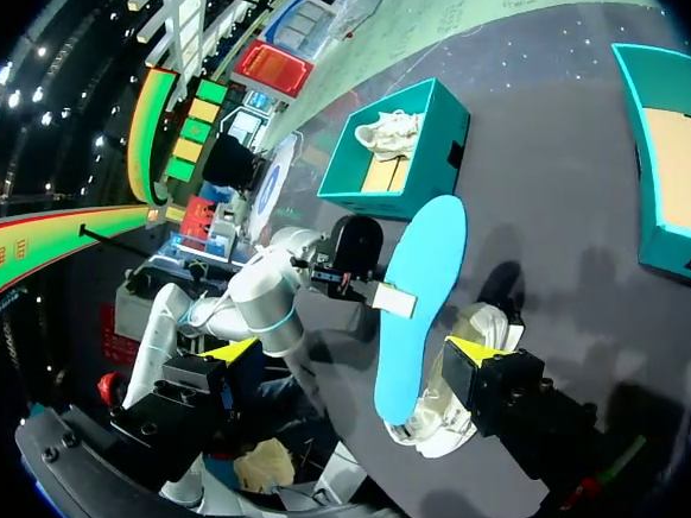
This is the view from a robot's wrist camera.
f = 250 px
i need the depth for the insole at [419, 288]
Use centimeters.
23 cm.
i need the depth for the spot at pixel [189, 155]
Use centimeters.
626 cm.
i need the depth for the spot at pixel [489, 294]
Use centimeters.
38 cm.
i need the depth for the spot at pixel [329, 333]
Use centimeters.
74 cm.
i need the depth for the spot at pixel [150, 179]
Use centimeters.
571 cm.
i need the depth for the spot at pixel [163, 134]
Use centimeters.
551 cm.
